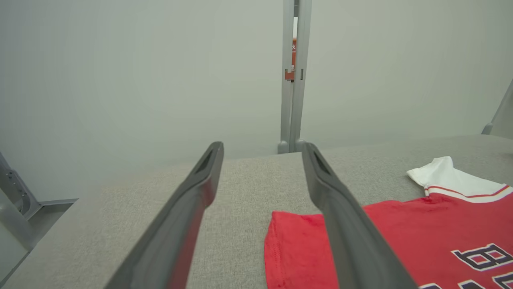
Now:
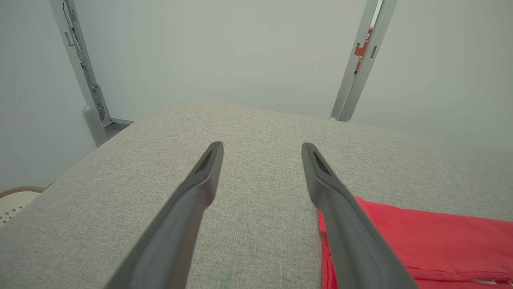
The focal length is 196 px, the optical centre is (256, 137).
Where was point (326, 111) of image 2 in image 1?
[275, 138]
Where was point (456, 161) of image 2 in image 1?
[401, 176]
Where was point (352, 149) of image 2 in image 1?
[302, 197]
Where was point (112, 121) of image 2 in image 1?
[41, 205]
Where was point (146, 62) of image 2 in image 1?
[65, 133]
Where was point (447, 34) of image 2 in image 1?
[361, 46]
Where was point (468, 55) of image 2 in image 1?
[383, 60]
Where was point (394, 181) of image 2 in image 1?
hidden
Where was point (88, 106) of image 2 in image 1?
[1, 206]
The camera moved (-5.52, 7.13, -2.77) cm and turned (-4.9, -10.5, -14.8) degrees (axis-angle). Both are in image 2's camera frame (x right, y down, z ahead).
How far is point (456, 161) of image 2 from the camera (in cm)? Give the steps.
Same point in image 1: (401, 176)
Lens distortion: too large to triangulate
Estimated depth ≈ 32.8 cm
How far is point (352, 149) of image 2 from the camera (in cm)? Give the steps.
Same point in image 1: (302, 197)
Lens distortion: small
With the camera's turn undone = (302, 197) rotated by (4.9, 10.5, 14.8) degrees = (324, 197)
Disparity in y = 197 - 149 = 48 px
Pixels from centre = 197 - 137 = 60 px
Depth = (focal length · move down - pixels from centre · move ahead) / disparity = (196 · 7.13 - 60 · (-2.77)) / 48 = (1397.48 - (-166.2)) / 48 = 1563.68 / 48 = 32.6 cm
